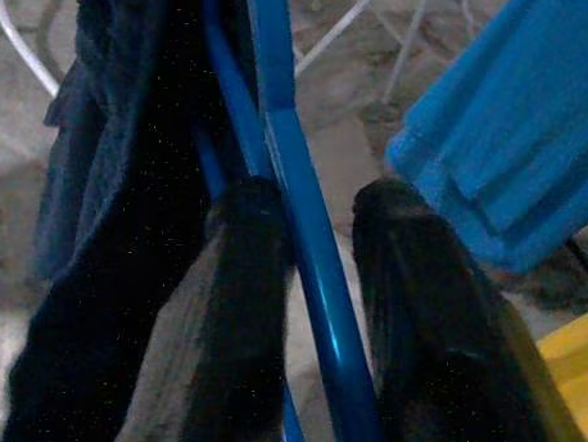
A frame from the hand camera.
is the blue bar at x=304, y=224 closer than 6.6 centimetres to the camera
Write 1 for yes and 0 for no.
0

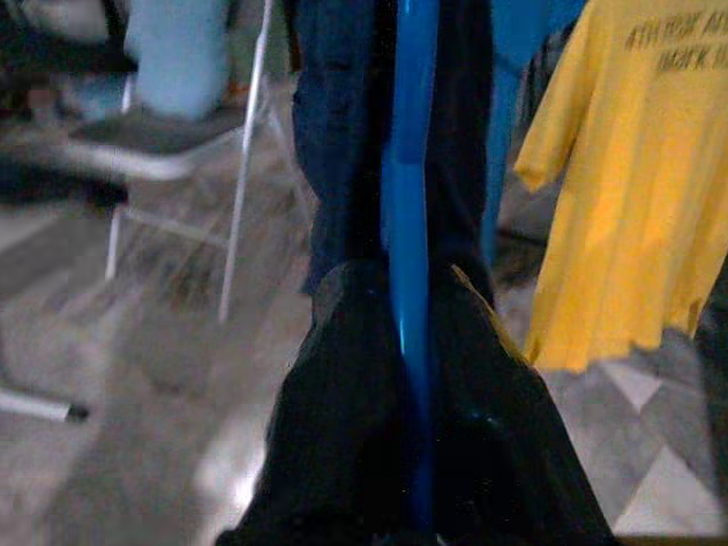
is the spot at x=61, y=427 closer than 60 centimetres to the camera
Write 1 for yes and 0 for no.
0

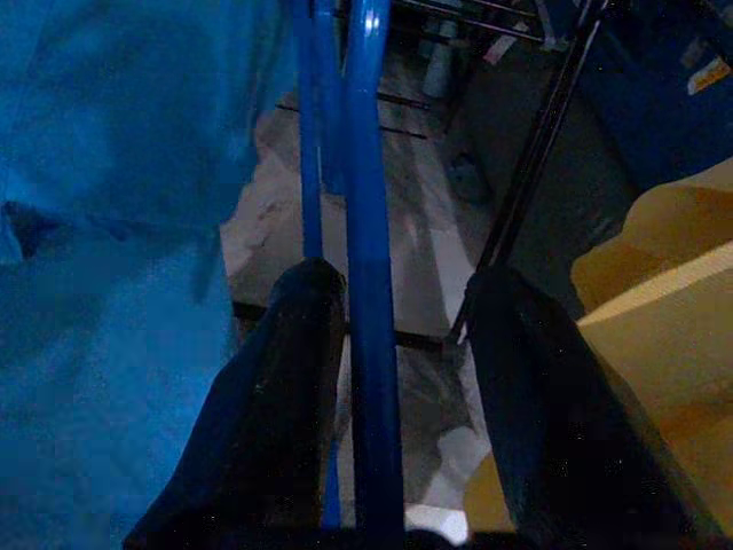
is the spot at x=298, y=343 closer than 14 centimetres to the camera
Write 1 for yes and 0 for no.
1

